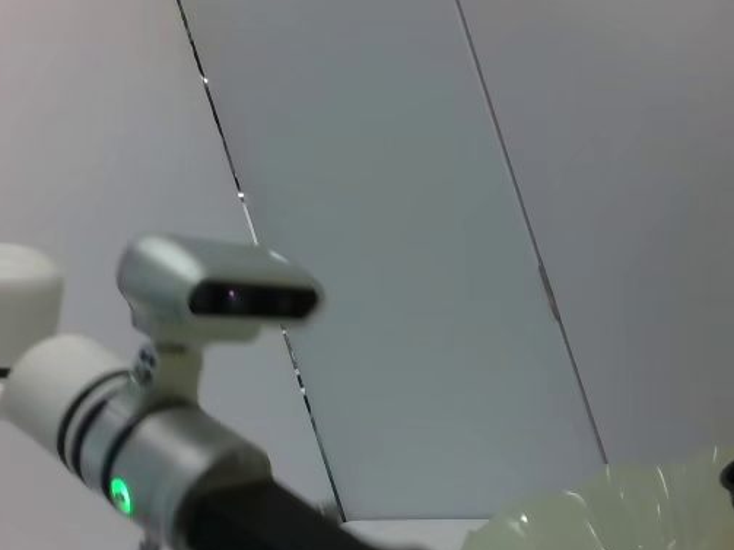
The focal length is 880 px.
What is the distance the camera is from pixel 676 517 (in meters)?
0.585

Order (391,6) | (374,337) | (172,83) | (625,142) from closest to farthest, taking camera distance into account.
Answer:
(625,142) < (391,6) < (374,337) < (172,83)

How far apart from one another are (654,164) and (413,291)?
283 millimetres

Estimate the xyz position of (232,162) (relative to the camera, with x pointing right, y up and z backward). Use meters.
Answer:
(-0.154, 0.129, -1.022)

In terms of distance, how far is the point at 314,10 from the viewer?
2.788 ft

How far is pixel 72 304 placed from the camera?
2.927ft

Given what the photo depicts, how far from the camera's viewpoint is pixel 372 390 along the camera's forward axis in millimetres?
919

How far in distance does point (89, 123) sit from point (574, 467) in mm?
600

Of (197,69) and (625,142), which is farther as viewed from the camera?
(197,69)

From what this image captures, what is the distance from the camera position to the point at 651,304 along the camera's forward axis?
63.9 cm

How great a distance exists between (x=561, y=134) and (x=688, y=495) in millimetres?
272

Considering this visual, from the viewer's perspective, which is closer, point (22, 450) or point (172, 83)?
point (22, 450)

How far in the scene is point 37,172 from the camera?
0.898 metres

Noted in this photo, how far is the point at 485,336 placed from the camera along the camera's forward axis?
774 mm

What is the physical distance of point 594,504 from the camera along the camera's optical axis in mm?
611

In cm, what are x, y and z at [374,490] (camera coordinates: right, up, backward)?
(0.8, -23.6, -96.0)

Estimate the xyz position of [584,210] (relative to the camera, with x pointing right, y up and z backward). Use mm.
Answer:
(163, 48, -664)

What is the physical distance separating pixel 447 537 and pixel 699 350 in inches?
12.34

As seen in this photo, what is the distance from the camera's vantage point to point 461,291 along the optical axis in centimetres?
78.3

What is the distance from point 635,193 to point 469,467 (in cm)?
32.9

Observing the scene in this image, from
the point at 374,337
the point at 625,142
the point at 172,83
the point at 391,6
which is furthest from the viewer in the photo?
the point at 172,83

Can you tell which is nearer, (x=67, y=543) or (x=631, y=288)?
(x=631, y=288)

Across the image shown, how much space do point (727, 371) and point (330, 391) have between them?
474mm
